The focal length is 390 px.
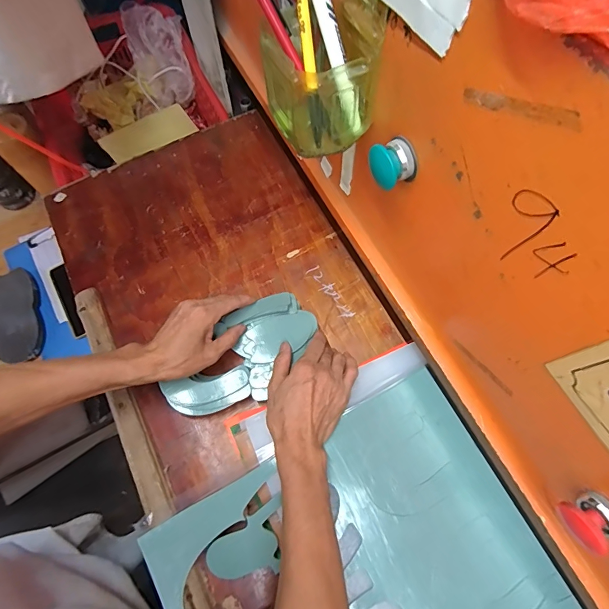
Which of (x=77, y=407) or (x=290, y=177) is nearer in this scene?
(x=290, y=177)

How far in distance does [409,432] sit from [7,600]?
39.0 cm

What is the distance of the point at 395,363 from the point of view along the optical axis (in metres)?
0.503

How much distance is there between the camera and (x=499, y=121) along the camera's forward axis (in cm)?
22.9

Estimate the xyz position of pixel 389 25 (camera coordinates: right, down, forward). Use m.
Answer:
(0.060, -0.198, 0.274)

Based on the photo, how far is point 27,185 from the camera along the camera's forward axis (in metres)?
0.848

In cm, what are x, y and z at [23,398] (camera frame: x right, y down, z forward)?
(-27.6, 9.1, 38.3)

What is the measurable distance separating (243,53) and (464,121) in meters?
0.489

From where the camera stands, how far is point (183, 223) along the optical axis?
24.59 inches

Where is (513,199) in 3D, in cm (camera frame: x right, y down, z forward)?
(13.1, -6.7, 24.5)

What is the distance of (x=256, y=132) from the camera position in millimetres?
692

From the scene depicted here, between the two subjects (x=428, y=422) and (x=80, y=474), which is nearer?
(x=428, y=422)

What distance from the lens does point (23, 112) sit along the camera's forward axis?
78.8cm

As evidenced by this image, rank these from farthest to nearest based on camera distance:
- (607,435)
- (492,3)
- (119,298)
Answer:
1. (119,298)
2. (607,435)
3. (492,3)

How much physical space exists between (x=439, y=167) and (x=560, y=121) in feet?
0.343

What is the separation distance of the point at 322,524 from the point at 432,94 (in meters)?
0.369

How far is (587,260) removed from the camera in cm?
21.9

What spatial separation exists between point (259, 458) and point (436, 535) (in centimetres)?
21.4

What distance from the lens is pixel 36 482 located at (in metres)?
1.265

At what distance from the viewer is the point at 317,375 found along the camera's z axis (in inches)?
17.78

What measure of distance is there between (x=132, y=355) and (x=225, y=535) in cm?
23.2

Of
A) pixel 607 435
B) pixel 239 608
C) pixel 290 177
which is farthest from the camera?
pixel 290 177

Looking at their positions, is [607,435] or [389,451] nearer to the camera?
[607,435]
